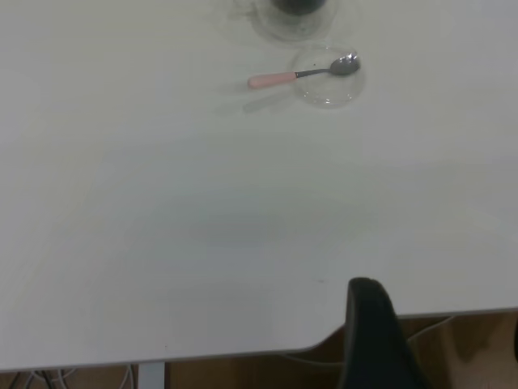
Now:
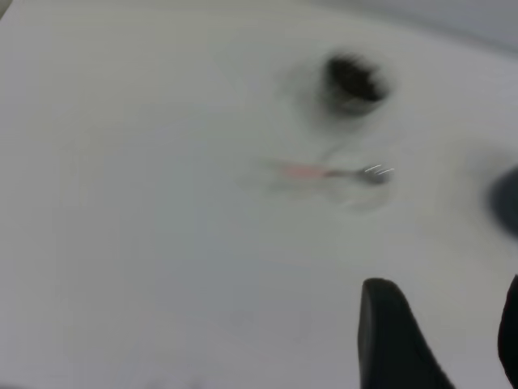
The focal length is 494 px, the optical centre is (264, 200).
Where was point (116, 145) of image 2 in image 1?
[80, 125]
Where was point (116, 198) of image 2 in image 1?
[95, 171]
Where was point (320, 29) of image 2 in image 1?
out of view
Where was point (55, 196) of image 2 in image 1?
[37, 187]
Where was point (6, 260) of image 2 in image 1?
[10, 257]
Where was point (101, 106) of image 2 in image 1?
[54, 95]
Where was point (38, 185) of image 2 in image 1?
[19, 183]
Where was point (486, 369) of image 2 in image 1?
[498, 212]
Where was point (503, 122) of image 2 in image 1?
out of view
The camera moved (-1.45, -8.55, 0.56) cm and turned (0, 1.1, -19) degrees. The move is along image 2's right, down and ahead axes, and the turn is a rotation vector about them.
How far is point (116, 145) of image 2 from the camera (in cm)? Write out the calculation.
Match in image 1: (80, 125)
Lens distortion: small
Corrected for the turn = (80, 125) rotated by (0, -1.1, 19) degrees = (104, 67)
Shift in y = 67 - 145 = -78 px
Pixels from centre = 67 - 200 = -133 px
Depth = (focal length · move down - pixels from centre · move ahead) / shift = (494 · (-8.55) - (-133) · 0.56) / (-78) = (-4223.7 - (-74.48)) / (-78) = -4149.22 / (-78) = 53.2 cm
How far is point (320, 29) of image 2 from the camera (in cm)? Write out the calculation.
Match in image 1: out of view, so can't triangulate
Depth by eye ≈ 66.4 cm
